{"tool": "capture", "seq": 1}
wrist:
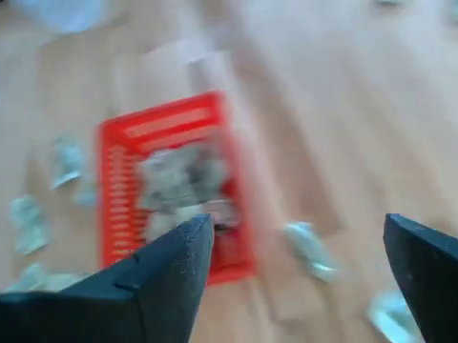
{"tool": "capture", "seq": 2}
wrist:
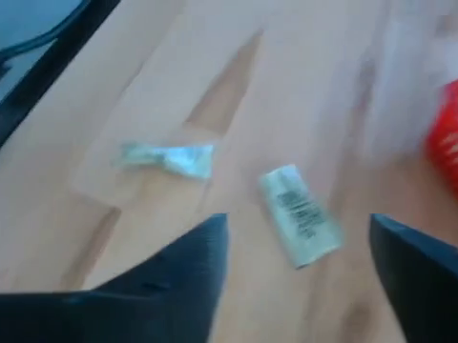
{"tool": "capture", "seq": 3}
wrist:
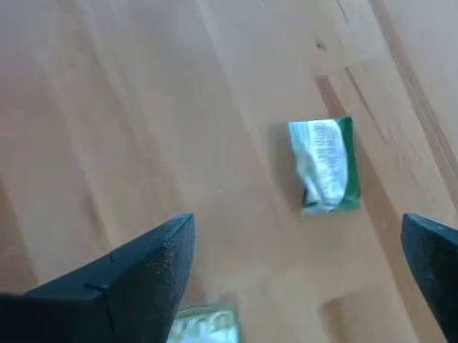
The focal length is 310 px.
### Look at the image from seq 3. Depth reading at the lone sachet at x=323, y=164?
Approximately 16.4 cm

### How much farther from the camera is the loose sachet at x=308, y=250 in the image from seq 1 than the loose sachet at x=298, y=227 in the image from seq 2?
6.1 cm

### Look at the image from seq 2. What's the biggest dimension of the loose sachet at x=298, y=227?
Approximately 6.5 cm

